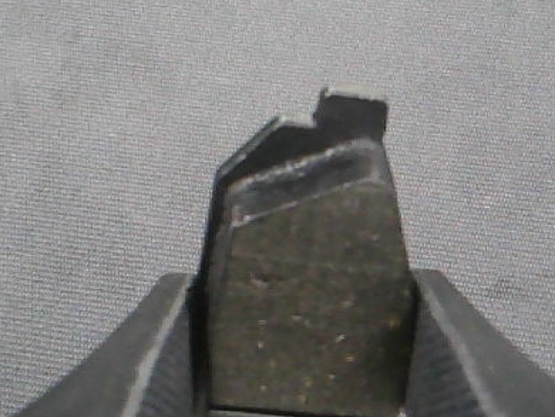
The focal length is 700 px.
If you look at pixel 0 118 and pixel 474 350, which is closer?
pixel 474 350

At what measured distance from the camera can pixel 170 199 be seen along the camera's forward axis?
1.068ft

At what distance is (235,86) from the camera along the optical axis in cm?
35.6

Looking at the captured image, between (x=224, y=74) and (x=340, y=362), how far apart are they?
0.887ft

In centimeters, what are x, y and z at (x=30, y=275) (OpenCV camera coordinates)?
(-10.0, 2.7, 29.4)

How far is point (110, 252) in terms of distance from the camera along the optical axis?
0.31 metres

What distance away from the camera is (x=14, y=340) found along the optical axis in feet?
0.94

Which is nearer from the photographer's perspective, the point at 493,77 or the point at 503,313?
the point at 503,313

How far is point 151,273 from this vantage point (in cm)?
29.2

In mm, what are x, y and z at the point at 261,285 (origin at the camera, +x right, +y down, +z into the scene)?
(-2, 11, 106)

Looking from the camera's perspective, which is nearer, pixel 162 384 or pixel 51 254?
pixel 162 384

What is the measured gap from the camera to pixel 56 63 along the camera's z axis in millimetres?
365

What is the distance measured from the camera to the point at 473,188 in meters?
0.33

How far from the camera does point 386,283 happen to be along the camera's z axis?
106mm

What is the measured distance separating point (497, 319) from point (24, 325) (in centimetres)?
18.5

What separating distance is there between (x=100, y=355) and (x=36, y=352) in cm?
21.6

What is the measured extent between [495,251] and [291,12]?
0.17m

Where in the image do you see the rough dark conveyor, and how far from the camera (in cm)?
(59, 43), 37.4 cm
